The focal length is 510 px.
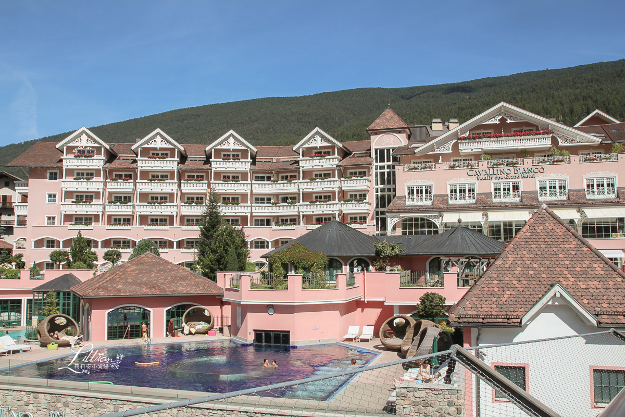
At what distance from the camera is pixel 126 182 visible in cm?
5747

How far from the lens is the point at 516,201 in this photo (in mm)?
45656

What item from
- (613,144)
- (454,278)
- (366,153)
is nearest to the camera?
(454,278)

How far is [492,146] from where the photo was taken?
49.7 meters

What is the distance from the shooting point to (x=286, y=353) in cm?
2744

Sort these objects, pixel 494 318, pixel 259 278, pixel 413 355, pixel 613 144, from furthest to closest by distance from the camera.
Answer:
pixel 613 144 → pixel 259 278 → pixel 413 355 → pixel 494 318

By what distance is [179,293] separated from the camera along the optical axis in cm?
3278

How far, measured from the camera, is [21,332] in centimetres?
3575

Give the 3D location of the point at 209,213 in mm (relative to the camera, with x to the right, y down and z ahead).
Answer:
(-9685, 515, 47812)

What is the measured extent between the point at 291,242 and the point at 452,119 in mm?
32911

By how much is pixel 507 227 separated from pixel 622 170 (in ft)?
34.9

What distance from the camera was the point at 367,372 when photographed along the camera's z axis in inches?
805

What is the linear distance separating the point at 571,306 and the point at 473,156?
42.0 meters

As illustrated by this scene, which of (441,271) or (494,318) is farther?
(441,271)

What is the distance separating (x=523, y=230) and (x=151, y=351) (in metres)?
21.4

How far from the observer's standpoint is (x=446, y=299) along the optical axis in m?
28.9

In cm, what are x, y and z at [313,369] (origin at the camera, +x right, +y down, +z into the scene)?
(4, 726, 2288)

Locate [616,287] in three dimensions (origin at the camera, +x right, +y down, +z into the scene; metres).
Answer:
(7.25, 1.88, 12.09)

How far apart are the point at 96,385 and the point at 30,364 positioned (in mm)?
8234

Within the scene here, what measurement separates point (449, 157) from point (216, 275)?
26918mm

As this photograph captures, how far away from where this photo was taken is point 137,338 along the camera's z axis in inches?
1261

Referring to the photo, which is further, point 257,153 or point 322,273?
point 257,153
